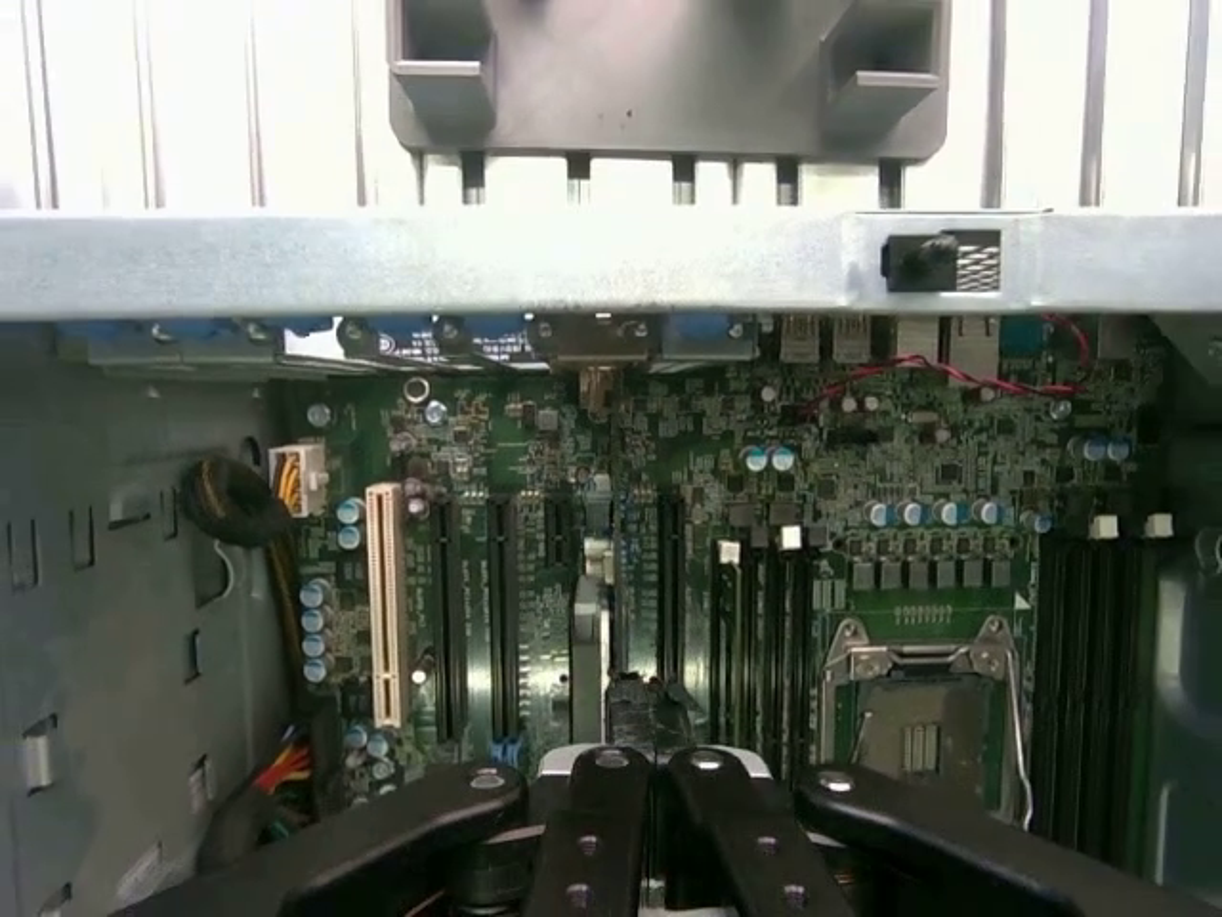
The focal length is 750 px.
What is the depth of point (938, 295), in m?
0.123
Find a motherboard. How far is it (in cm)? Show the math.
Pixel: (787, 539)
Opposite edges: (299, 549), (1040, 572)
Size in pixels = √((1040 − 299)² + (572 − 549)²) = 741 px
Physical size ≈ 27.4 cm
Depth = focal length × physical size / size in pixels = 750 × 27.4 / 741 = 27.7 cm
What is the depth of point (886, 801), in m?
0.096
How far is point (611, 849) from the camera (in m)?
0.083
